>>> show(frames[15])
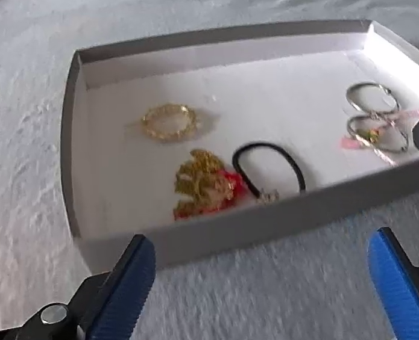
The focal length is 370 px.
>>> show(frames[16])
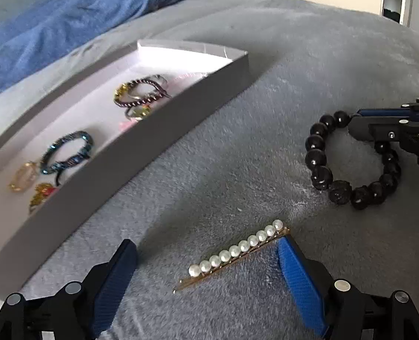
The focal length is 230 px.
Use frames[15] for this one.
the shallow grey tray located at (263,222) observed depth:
17.3 centimeters
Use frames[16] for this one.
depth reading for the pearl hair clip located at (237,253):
10.5 centimeters
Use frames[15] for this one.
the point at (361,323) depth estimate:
15.4 centimeters
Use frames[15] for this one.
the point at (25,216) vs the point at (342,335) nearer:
The point at (342,335)
